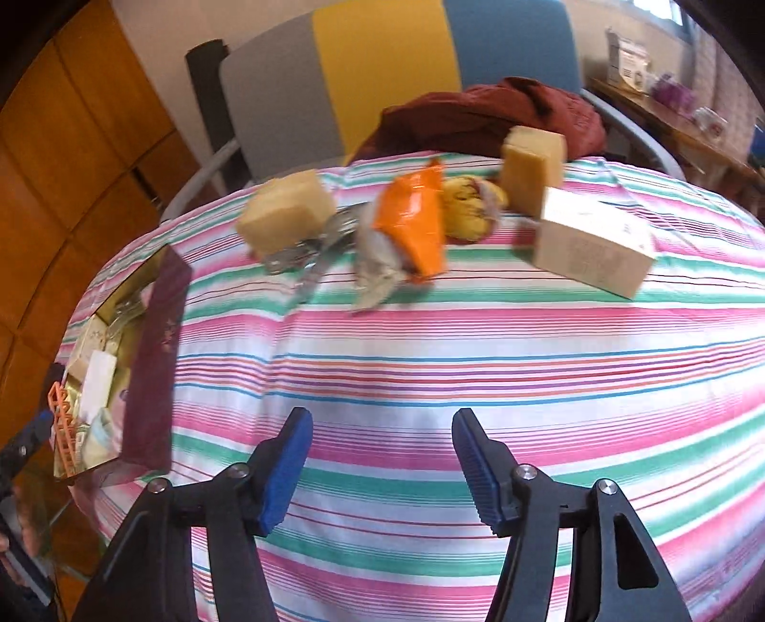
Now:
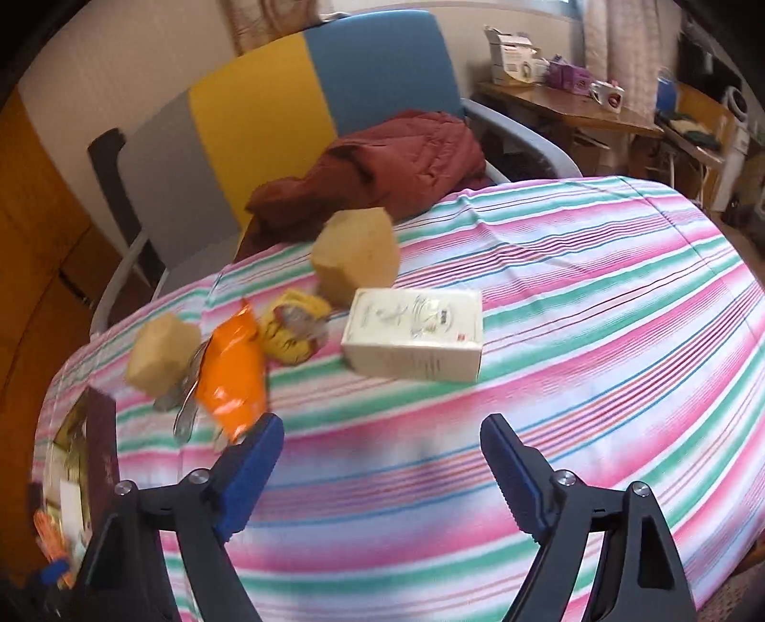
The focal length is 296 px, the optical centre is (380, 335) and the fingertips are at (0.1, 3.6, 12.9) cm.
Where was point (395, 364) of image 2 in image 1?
[577, 260]
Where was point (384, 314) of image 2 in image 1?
[578, 210]
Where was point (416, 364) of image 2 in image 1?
[595, 264]
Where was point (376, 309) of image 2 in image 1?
[568, 205]
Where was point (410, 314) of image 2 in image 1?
[599, 216]
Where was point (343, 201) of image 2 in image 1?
[518, 123]
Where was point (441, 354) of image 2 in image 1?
[626, 256]
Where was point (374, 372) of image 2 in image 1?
[550, 267]
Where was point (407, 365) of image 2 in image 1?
[587, 264]
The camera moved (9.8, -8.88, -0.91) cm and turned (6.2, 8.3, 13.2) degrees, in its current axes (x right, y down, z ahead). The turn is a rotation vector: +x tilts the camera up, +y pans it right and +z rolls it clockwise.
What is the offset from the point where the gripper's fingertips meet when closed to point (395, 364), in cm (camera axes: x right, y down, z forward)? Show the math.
Match in image 1: (577, 260)
Lens distortion: too large to triangulate
Depth ≈ 21.4 cm
Right of the camera = (x - centre x) * depth / focal length = (395 - 380) * 21.4 / 296 = 1.1 cm
Down from the camera = (y - centre y) * depth / focal length = (364 - 335) * 21.4 / 296 = 2.1 cm
Offset = (right, down, depth) - fingertips = (1.1, 2.1, 21.4) - (0.1, 3.6, 12.9) = (1.0, -1.5, 8.5) cm
Would the fingertips close on that exact spot? no
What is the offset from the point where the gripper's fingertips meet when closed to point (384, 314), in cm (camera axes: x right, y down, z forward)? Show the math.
Match in image 1: (578, 210)
Lens distortion: too large to triangulate
Depth ≈ 21.1 cm
Right of the camera = (x - centre x) * depth / focal length = (384 - 380) * 21.1 / 296 = 0.3 cm
Down from the camera = (y - centre y) * depth / focal length = (314 - 335) * 21.1 / 296 = -1.5 cm
Offset = (right, down, depth) - fingertips = (0.3, -1.5, 21.1) - (0.1, 3.6, 12.9) = (0.2, -5.1, 8.2) cm
Would the fingertips close on that exact spot? no
